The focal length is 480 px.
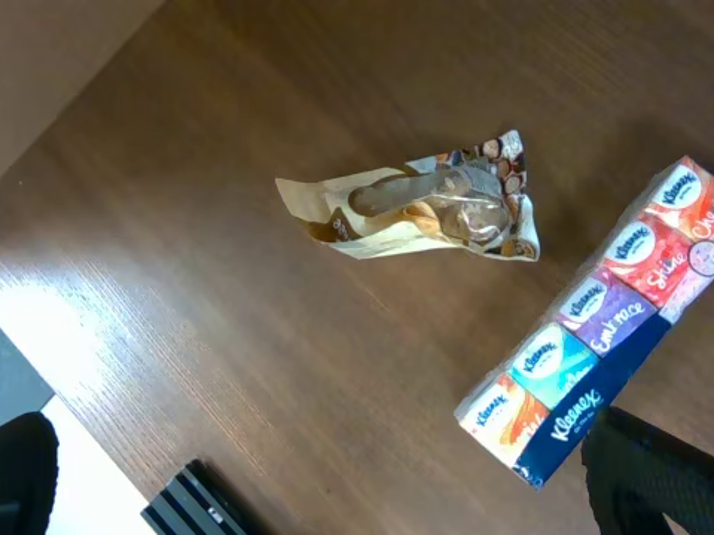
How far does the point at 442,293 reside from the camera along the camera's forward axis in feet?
1.416

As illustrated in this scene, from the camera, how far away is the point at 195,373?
44.8cm

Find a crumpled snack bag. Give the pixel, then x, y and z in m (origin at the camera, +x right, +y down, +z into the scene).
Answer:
(424, 216), at (0.054, -0.041, 0.388)

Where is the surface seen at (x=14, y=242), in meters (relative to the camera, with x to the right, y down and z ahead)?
(-0.354, -0.025, 0.484)

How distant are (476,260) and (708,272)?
0.552 feet

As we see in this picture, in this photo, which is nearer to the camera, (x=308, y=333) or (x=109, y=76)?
(x=308, y=333)

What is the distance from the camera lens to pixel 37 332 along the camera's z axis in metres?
0.471

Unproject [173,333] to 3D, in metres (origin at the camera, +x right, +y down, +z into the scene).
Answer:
(-0.175, 0.063, 0.455)

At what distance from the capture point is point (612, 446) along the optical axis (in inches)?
3.28

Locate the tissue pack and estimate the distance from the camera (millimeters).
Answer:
(618,311), 357 millimeters

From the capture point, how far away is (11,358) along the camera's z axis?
4.494 ft

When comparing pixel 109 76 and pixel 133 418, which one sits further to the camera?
pixel 109 76

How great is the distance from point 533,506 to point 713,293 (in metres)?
0.233

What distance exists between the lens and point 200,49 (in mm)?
487

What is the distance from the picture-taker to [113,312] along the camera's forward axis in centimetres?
46.4

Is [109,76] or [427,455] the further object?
[109,76]

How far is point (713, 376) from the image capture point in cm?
40.0

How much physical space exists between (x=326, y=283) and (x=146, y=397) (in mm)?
203
